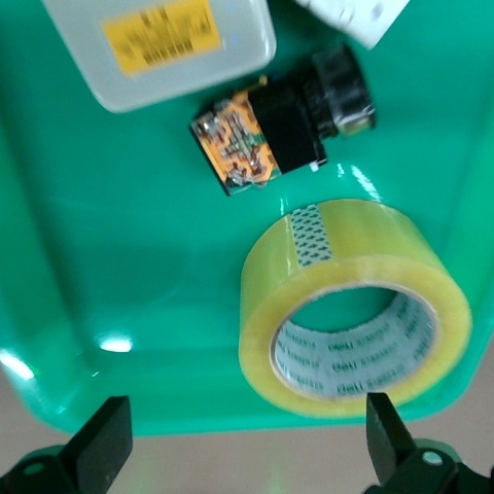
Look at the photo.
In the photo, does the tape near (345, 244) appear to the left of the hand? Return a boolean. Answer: False
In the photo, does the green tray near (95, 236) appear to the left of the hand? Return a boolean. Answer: True
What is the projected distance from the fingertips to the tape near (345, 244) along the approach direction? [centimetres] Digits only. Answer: 1.4
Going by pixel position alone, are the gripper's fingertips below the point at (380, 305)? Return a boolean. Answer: True
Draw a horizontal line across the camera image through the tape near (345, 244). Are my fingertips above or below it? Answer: Below
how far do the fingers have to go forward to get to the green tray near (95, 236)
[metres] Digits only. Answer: 0.040
